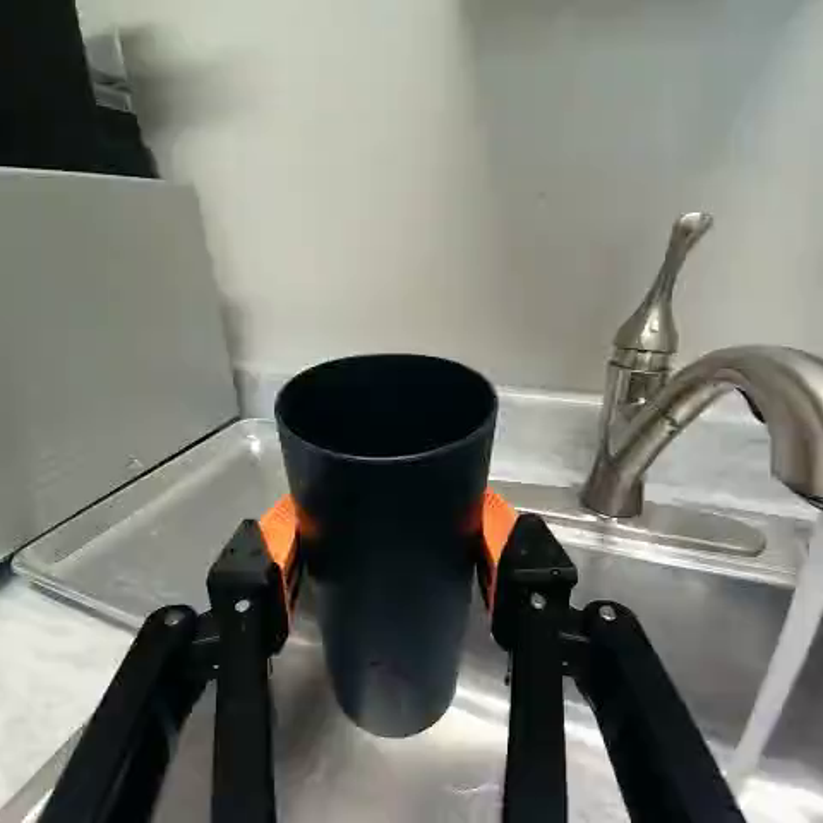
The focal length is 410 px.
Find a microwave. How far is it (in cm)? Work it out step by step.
Location: (28, 328)
Edge pixels: (30, 170), (30, 539)
Size in pixels = 539 - 170 = 369 px
Actual size ≈ 30.5 cm
Distance = focal length * actual size / size in pixels = 410 * 30.5 / 369 = 33.9 cm
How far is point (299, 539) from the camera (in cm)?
15.3
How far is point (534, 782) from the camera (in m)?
0.08
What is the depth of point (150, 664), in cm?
10.6
